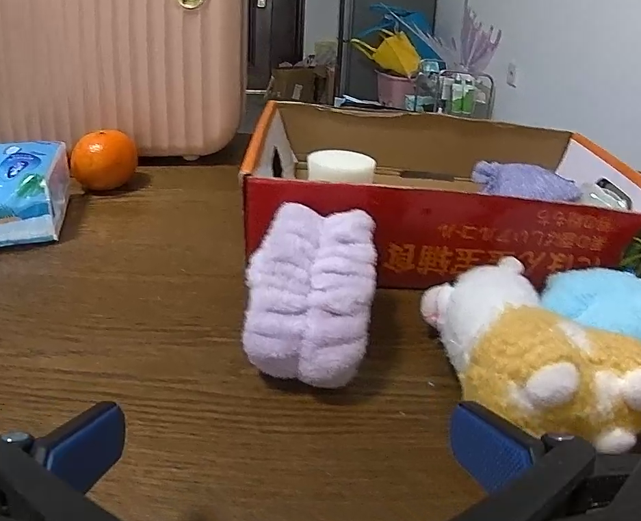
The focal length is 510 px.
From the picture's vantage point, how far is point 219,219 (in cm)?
40.5

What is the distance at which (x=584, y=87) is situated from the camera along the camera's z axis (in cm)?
131.4

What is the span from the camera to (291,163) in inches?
18.94

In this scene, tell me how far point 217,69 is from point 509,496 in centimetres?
47.5

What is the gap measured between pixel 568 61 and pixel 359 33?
5.344ft

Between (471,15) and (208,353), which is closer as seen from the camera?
(208,353)

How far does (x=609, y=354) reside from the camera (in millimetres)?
196

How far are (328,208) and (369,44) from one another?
2.679 metres

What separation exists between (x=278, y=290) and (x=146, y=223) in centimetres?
20.2

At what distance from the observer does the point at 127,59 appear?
1.481 feet

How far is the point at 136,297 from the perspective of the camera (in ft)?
0.989

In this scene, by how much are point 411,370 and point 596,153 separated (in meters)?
0.341

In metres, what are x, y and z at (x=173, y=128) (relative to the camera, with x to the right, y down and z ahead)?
(-0.147, -0.134, 0.492)

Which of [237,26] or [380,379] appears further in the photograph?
[237,26]

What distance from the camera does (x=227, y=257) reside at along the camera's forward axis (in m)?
0.351

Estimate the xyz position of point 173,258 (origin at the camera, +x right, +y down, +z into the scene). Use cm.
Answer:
(-10.2, -0.2, 34.6)

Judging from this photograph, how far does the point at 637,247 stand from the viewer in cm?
31.0

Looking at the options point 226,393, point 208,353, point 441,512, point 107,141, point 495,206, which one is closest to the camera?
point 441,512

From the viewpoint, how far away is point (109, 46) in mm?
443

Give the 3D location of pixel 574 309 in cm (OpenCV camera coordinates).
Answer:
(14.8, 2.7, 27.2)

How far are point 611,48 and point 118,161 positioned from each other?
1.308m

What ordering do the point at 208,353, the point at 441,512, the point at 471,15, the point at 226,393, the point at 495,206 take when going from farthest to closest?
the point at 471,15, the point at 495,206, the point at 208,353, the point at 226,393, the point at 441,512
